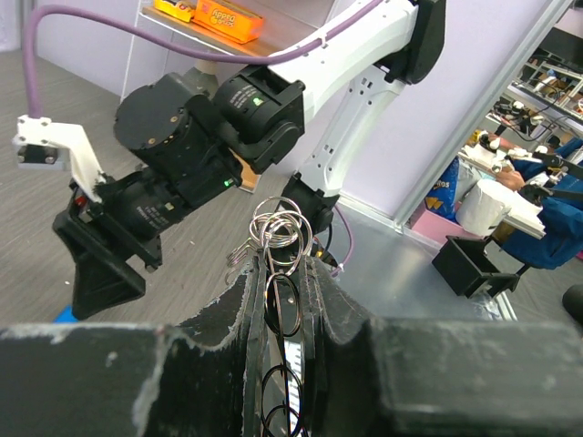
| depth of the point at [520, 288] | 2.780m |
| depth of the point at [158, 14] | 0.600m |
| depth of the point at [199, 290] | 0.507m |
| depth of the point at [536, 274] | 3.121m |
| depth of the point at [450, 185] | 0.855m |
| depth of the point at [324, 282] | 0.107m |
